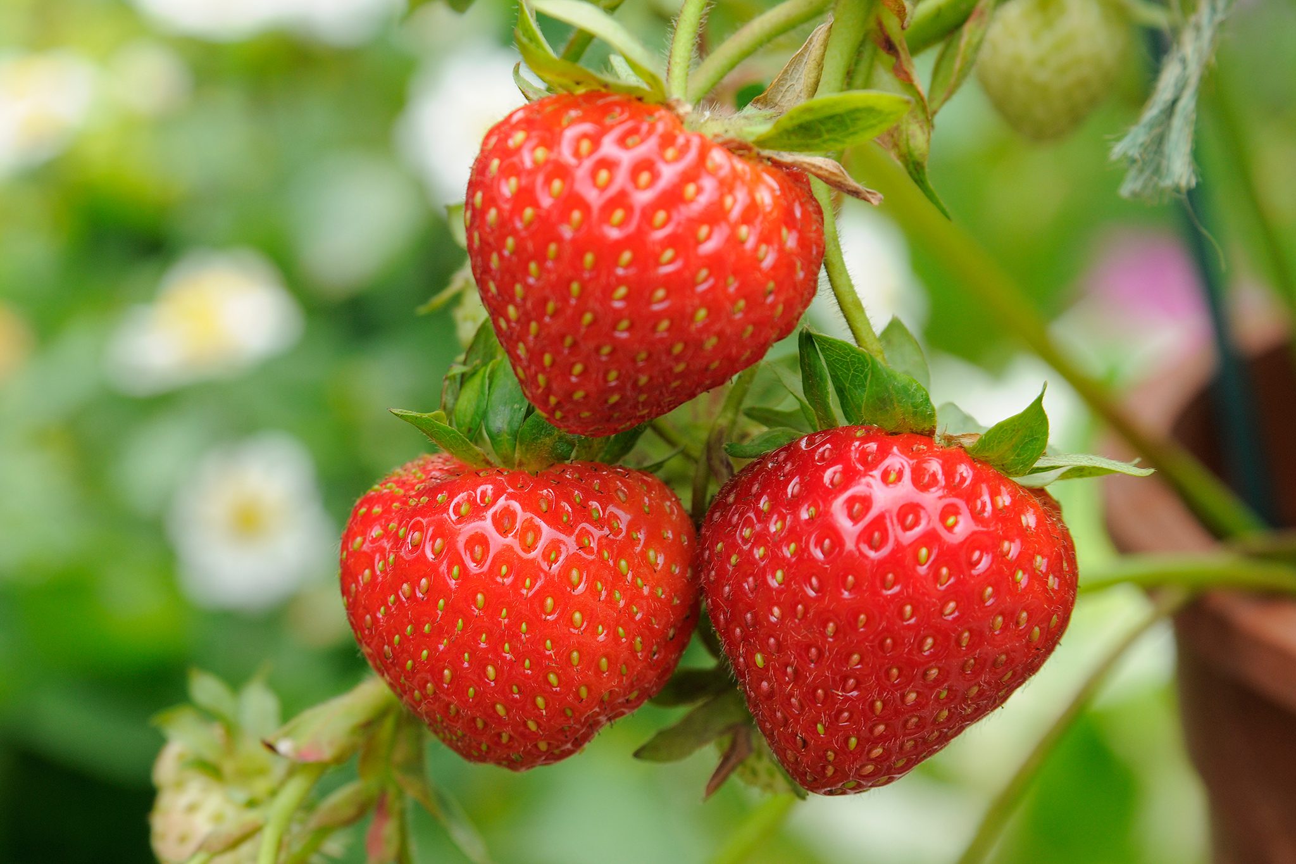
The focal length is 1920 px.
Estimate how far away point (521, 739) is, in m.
0.186
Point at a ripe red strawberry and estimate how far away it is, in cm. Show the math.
Pixel: (879, 597)
Edges: (729, 657), (1063, 525)
Size in the image = sqrt((1063 - 729)^2 + (657 - 525)^2) = 359 px
Actual size ≈ 3.3 cm
Depth = focal length * actual size / size in the image = 1920 * 3.3 / 359 = 17.6 cm
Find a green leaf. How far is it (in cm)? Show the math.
Pixel: (834, 122)
Edges: (752, 142), (910, 102)
Size in the image = sqrt((910 - 752)^2 + (142 - 102)^2) = 163 px
Actual size ≈ 1.4 cm
Depth = focal length * actual size / size in the image = 1920 * 1.4 / 163 = 16.5 cm
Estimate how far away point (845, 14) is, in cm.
17.4
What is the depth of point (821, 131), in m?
0.167
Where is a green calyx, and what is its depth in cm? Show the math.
Pixel: (911, 412)
Edges: (771, 366), (1148, 470)
Size in the image = sqrt((1148 - 771)^2 + (470 - 366)^2) = 391 px
Actual size ≈ 3.7 cm
Depth = focal length * actual size / size in the image = 1920 * 3.7 / 391 = 18.2 cm
